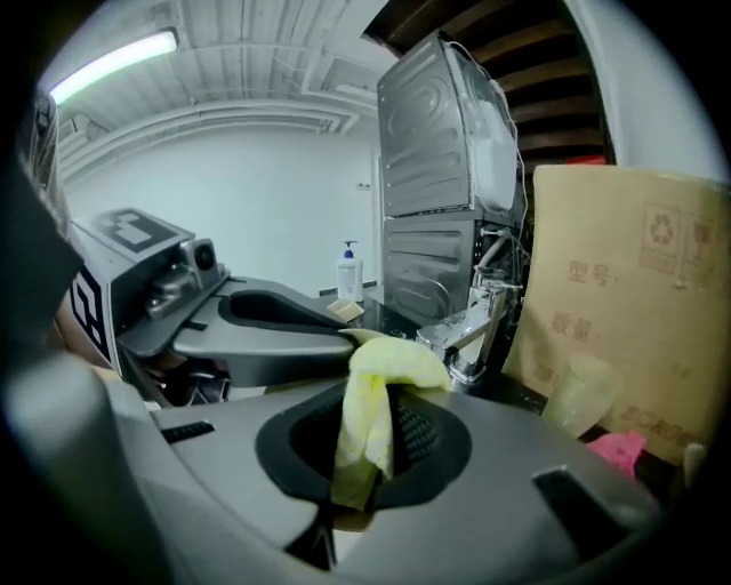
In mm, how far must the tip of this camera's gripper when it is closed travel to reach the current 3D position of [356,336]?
22

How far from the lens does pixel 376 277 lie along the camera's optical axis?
8.607 ft

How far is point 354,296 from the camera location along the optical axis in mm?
554

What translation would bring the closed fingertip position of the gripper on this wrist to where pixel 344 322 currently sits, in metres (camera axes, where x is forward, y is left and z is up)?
(0.011, 0.009, 0.029)

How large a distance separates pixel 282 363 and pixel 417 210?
0.711 metres

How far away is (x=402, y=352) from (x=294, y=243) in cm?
214.6

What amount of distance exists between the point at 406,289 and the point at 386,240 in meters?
0.268

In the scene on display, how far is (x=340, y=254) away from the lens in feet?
7.427

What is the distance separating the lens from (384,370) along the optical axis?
0.265ft

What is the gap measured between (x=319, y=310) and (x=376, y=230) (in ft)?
8.050

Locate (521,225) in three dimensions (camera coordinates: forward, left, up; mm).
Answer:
(598, -699, 285)

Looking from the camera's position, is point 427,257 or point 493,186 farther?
point 427,257

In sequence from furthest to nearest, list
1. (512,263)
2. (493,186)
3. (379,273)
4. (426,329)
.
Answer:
(379,273), (512,263), (493,186), (426,329)

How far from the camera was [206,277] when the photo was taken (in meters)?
0.092

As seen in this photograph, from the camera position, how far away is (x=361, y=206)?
2218mm

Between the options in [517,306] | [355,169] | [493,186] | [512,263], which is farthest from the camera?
[355,169]

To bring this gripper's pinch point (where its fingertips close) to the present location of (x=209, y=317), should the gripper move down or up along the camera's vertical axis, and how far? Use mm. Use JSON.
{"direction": "up", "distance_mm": 37}

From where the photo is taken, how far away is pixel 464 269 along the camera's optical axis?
527 mm

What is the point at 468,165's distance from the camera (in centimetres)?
42.5

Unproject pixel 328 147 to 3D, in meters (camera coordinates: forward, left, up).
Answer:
(1.804, 0.487, 1.788)

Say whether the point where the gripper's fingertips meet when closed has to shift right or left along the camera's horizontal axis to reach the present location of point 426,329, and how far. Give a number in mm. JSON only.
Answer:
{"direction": "right", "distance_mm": 72}

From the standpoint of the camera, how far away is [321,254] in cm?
213.9

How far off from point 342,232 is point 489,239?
76.25 inches

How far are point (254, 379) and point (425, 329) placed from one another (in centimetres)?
16.1

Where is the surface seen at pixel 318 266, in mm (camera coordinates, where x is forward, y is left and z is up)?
(2158, 625, 282)

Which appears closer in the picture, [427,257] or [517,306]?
[427,257]

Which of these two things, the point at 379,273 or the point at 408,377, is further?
the point at 379,273
